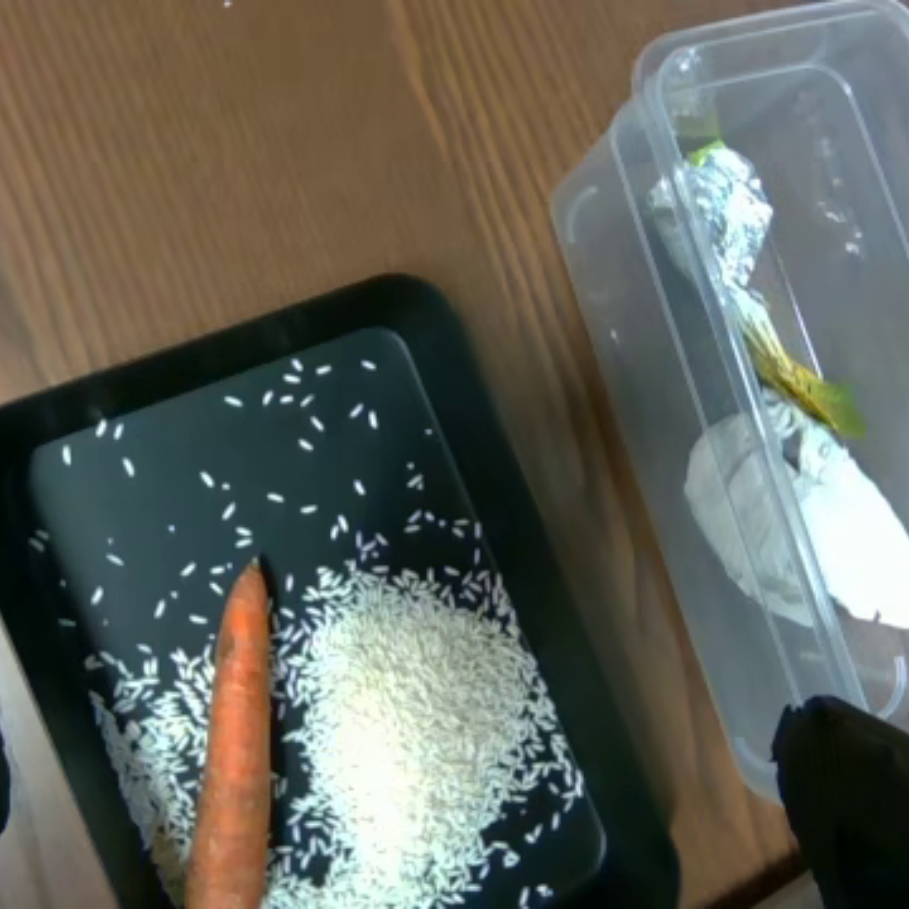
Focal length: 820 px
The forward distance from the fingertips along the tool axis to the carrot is 13 cm.
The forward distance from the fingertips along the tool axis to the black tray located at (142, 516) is 20 cm.
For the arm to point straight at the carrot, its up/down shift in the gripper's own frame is 17 cm down.
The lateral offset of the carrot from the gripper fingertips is 5 cm left.
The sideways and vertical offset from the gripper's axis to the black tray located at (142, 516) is 9 cm left and 8 cm down.
